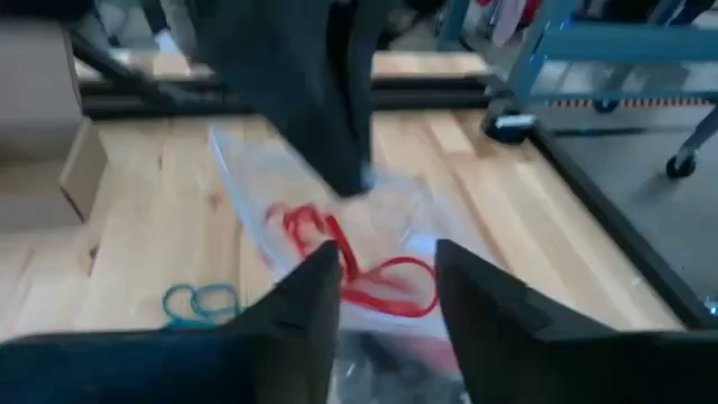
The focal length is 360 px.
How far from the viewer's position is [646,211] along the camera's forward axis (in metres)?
1.563

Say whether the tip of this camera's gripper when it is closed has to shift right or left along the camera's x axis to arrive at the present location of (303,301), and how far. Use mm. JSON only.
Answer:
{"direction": "left", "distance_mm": 21}

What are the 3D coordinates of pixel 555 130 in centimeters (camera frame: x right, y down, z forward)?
(104.3, -36.8, 191.9)

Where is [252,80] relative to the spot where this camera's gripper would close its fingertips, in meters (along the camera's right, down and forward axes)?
(-0.048, -0.061, 0.019)

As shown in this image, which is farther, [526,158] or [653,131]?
[653,131]

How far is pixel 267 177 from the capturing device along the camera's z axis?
0.424m

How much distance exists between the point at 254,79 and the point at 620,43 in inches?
55.47

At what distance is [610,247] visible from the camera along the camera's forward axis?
0.405 metres

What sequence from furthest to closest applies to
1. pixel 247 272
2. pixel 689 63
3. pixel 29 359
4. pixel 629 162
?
pixel 629 162 > pixel 689 63 > pixel 247 272 > pixel 29 359

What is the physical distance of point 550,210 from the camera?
1.432ft

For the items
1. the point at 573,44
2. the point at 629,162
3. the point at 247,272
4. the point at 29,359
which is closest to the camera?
the point at 29,359

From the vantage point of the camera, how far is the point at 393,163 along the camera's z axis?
46.5 centimetres

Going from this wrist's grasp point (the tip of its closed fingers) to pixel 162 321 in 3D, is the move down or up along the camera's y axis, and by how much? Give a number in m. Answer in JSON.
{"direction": "down", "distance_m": 0.081}

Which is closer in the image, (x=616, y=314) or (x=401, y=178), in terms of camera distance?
(x=616, y=314)

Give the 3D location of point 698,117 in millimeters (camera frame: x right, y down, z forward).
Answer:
(2021, -494, 2153)

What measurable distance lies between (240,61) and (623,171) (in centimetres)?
208.2

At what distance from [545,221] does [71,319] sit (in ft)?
1.552

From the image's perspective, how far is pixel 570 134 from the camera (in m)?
1.918

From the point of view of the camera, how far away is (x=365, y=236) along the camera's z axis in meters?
0.381

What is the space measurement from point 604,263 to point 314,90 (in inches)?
15.67

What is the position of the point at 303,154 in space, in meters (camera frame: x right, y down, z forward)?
(-0.022, -0.018, 0.143)

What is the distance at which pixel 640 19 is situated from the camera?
233.9cm

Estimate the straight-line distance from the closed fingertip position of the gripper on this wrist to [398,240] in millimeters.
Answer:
276

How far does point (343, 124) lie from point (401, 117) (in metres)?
0.421

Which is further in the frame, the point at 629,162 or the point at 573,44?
the point at 629,162

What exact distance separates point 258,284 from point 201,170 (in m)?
0.170

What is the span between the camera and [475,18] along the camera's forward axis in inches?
107.13
